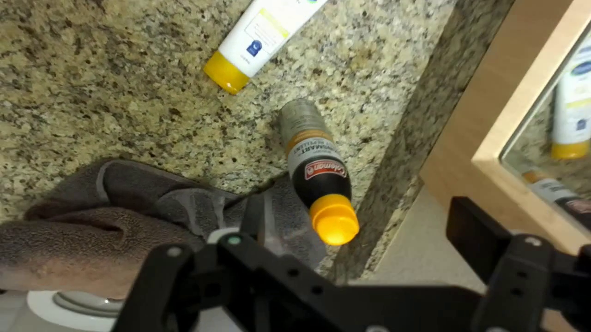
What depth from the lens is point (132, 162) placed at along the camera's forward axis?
16.01 inches

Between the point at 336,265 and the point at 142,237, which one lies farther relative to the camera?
the point at 336,265

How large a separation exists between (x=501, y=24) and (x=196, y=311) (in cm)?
31.5

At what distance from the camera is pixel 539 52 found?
0.803 ft

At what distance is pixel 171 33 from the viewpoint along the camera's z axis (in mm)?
337

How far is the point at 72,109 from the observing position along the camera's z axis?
371mm

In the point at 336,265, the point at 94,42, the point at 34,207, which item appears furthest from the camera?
the point at 336,265

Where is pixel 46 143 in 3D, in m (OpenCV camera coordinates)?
(-0.286, -0.028, 0.389)

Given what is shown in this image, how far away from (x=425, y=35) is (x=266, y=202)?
262 millimetres

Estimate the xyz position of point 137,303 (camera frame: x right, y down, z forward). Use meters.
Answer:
(-0.040, 0.034, 0.085)

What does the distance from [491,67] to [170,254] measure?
0.298 metres

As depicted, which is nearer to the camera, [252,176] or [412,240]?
[412,240]

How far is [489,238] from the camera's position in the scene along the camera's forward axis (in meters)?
0.128

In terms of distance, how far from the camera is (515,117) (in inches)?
10.74

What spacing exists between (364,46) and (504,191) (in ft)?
0.654

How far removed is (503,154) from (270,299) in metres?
0.280

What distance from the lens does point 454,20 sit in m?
0.347

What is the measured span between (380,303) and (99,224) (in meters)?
0.364

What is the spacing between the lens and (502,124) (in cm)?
27.7

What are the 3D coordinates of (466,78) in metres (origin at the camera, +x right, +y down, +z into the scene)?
(0.160, -0.084, 0.317)

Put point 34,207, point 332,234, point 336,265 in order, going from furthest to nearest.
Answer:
1. point 336,265
2. point 34,207
3. point 332,234

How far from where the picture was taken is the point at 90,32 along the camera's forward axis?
32.9cm

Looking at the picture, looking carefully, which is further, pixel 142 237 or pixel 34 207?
pixel 34 207
